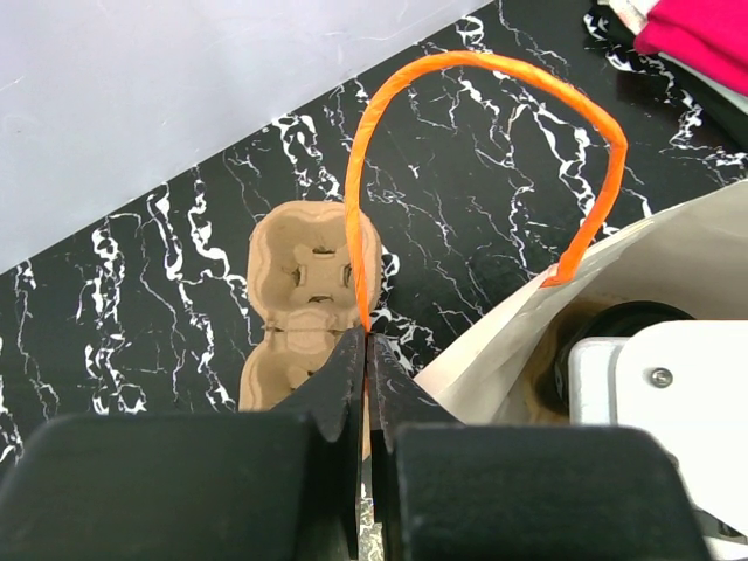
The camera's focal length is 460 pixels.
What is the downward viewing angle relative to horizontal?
73°
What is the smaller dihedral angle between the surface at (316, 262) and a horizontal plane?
6°
